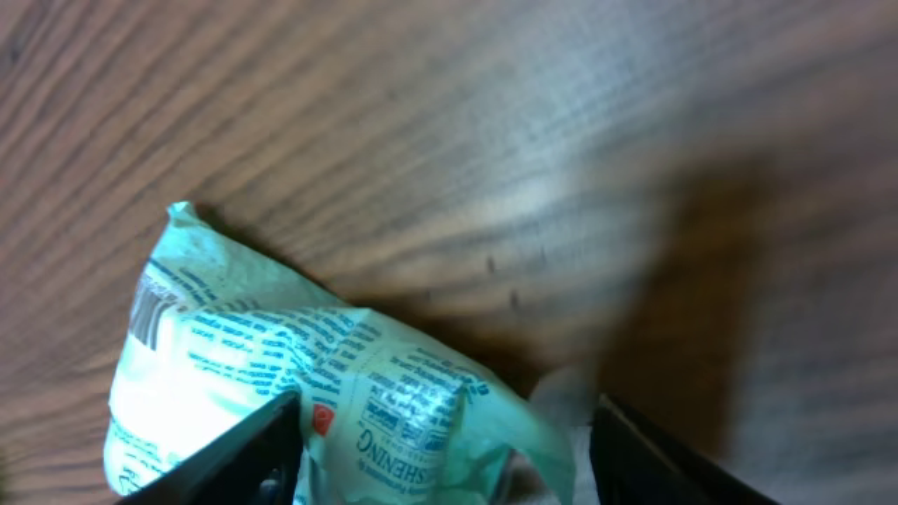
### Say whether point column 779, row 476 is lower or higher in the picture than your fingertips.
lower

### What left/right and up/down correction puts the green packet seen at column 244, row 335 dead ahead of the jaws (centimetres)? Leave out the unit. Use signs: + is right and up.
-4.4, 1.3

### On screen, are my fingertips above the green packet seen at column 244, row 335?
no

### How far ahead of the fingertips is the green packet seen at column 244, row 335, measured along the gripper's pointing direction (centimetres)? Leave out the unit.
1.1

